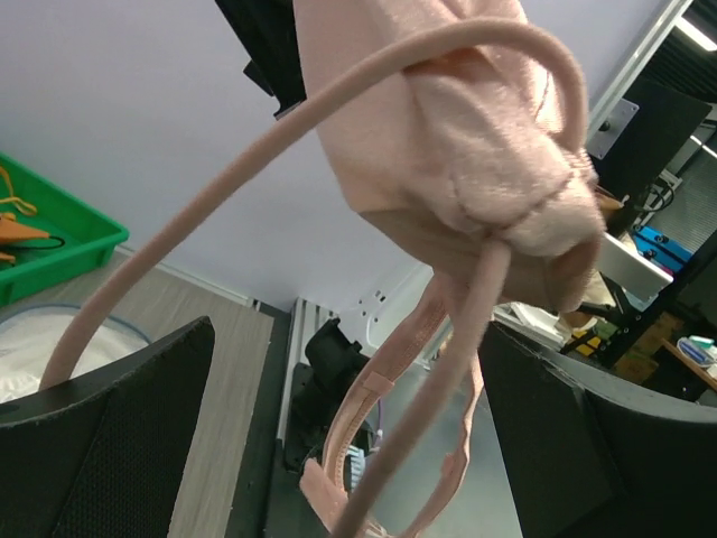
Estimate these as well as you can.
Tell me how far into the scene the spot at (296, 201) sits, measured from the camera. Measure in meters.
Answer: 0.811 meters
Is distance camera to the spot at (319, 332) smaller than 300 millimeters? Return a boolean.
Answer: false
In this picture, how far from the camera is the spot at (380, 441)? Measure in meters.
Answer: 0.653 meters
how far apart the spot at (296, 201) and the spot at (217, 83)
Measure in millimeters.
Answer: 233 millimeters
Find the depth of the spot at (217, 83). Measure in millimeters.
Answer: 716 millimeters
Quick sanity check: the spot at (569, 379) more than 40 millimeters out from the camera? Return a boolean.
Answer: true
